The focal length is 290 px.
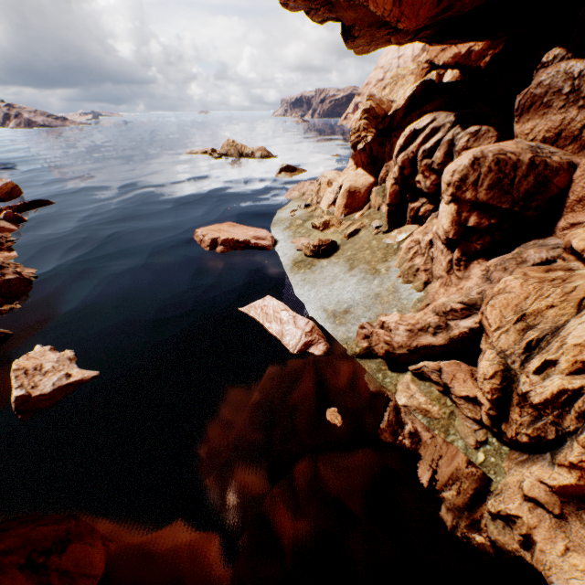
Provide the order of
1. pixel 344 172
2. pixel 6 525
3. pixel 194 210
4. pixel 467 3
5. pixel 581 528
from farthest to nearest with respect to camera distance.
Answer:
pixel 194 210 > pixel 344 172 > pixel 467 3 > pixel 6 525 > pixel 581 528

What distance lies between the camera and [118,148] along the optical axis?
59.1 m

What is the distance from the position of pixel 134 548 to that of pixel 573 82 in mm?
13044

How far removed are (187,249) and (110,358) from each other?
874 cm

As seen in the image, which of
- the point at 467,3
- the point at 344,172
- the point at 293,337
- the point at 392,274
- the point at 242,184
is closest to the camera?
the point at 293,337

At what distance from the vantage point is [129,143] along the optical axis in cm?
6812

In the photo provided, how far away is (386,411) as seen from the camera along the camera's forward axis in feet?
25.8

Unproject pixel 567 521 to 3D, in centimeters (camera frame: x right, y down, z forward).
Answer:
(471, 393, 502)

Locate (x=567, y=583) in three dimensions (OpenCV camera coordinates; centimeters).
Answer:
(456, 483, 486)

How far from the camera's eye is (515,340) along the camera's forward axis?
224 inches

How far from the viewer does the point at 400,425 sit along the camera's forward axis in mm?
7520

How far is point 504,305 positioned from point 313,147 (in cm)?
5826

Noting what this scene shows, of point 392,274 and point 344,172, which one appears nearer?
point 392,274

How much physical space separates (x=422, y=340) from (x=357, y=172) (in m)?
12.0

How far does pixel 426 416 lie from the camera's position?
7605mm

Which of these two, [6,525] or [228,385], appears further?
[228,385]

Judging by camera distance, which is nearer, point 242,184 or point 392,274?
point 392,274

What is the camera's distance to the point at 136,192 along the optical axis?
28469mm

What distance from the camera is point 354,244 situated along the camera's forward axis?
13.7 metres

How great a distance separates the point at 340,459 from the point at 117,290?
1178cm

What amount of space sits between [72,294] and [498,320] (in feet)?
51.2

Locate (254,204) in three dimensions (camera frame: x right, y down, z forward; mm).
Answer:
(-3183, -7402, 24547)

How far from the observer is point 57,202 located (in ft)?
84.6
